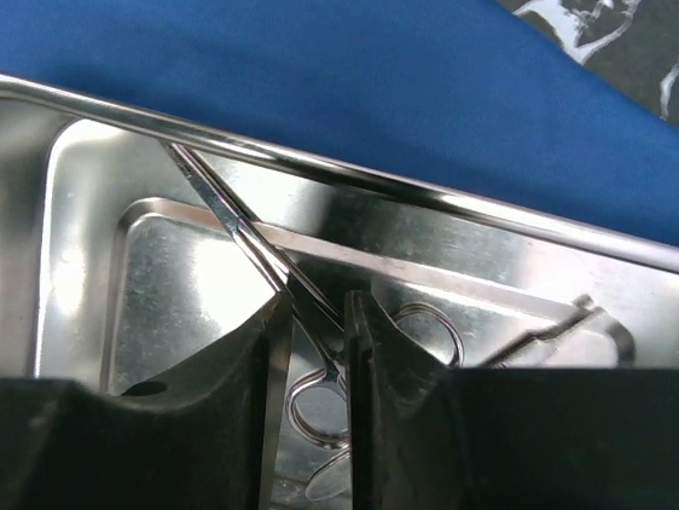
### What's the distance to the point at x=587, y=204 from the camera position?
About 137mm

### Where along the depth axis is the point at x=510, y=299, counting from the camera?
About 150mm

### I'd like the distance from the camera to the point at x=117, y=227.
About 153mm

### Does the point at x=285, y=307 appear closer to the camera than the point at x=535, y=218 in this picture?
Nope

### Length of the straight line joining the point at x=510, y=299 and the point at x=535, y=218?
About 56mm

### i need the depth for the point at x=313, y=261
About 151mm

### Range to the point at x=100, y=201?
About 150mm

